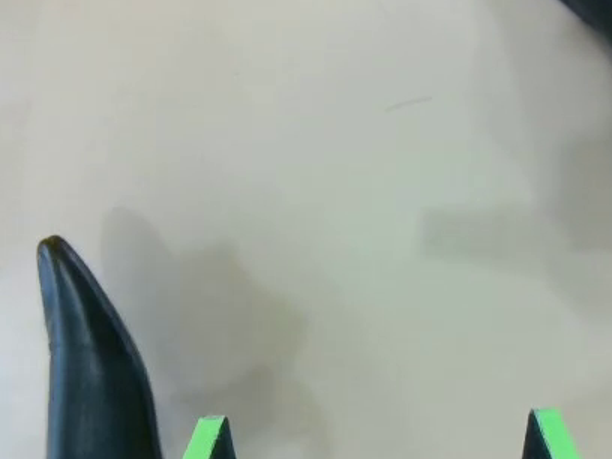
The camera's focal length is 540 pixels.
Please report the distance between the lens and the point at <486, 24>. I'd say 28.6 cm.
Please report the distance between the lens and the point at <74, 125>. Depth: 39.7 cm.
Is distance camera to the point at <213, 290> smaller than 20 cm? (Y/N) N
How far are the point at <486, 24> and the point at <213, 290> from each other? Looks like 24.7 cm.
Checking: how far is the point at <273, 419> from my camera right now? It's 37.7 cm away.
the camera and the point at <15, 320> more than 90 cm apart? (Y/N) N
